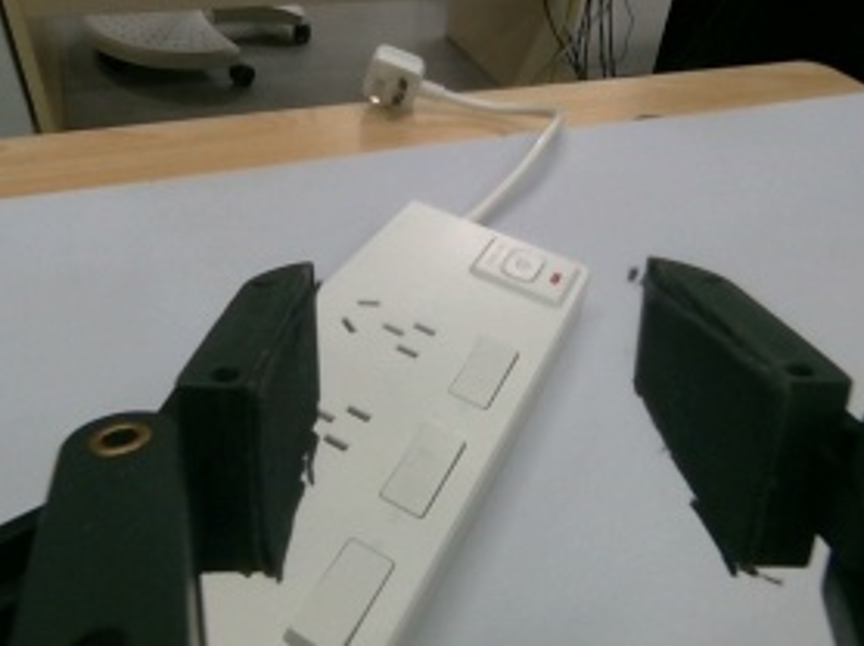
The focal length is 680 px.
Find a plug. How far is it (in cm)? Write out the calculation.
Pixel: (393, 79)
Endpoints: (384, 104), (402, 51)
Apparent span = sqrt((402 - 384)^2 + (104 - 51)^2) = 56 px
Real span: about 3.6 cm
Distance from the camera = focal length * real span / apparent span = 680 * 3.6 / 56 = 43.7 cm
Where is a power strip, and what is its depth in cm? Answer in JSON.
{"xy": [449, 305], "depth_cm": 25.0}
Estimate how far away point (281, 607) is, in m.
0.16
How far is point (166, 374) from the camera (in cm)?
24.4
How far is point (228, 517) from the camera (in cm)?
7.4
